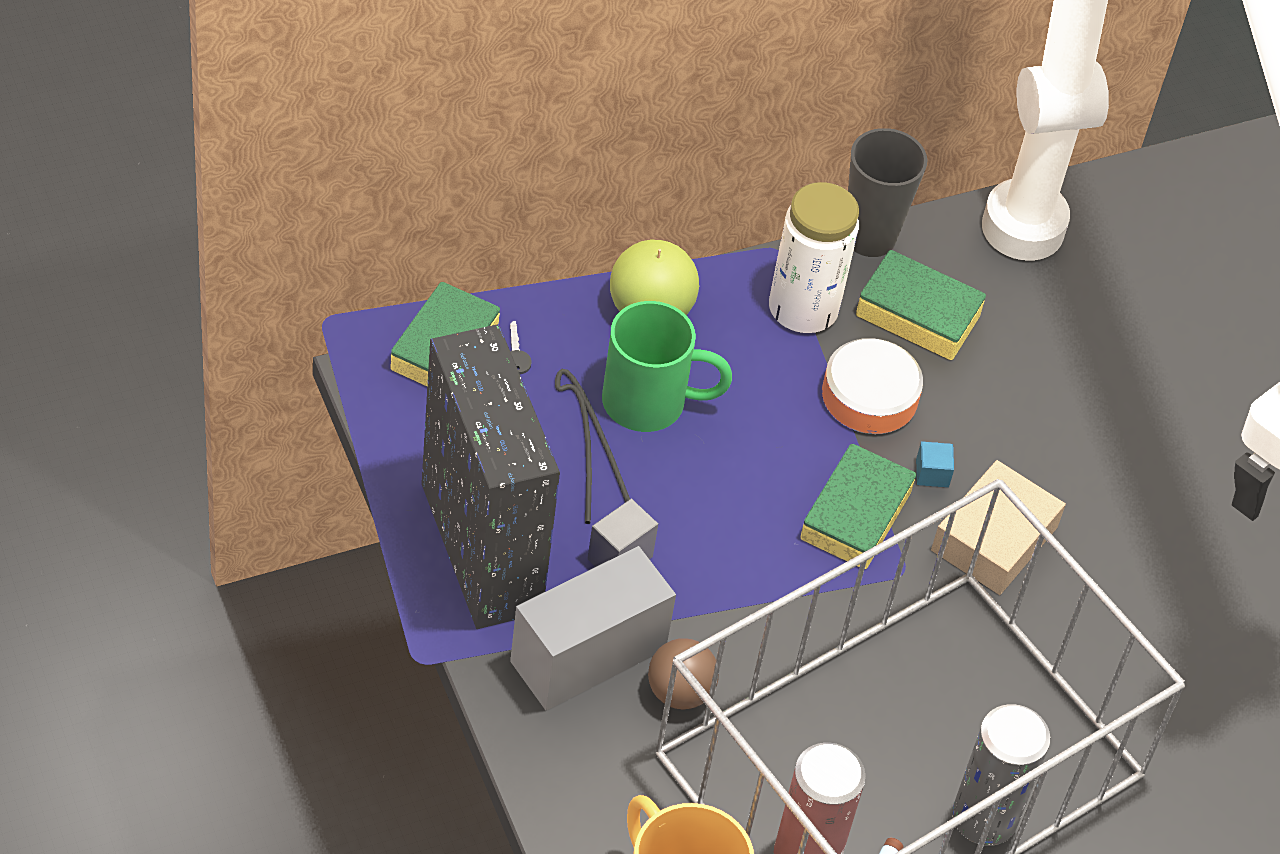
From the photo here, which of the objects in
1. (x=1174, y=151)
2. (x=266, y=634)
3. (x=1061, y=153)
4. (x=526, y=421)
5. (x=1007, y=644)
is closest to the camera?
(x=526, y=421)

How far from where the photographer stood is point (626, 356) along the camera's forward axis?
98.25 inches

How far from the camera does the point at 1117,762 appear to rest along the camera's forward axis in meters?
2.328

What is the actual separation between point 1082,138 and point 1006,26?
10.32 inches

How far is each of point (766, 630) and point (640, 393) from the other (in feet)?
0.959

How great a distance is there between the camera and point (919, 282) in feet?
8.705

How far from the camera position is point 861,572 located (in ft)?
7.706

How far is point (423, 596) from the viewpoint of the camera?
2440mm

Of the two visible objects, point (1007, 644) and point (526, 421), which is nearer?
point (526, 421)

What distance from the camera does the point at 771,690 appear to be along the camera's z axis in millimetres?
2410

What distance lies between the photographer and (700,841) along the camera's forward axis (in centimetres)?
225.8

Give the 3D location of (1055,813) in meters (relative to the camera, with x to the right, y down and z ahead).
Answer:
(0.332, 0.309, 2.373)

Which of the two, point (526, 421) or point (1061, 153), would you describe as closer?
point (526, 421)

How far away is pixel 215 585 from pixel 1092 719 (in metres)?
1.264

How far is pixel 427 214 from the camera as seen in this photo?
298.0cm

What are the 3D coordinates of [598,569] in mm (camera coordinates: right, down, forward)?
(-33, 114, 2375)

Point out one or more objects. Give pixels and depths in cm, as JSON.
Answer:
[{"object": "block", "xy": [935, 464], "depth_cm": 253.7}, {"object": "can", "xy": [822, 798], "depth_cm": 220.8}]

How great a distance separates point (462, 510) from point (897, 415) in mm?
418
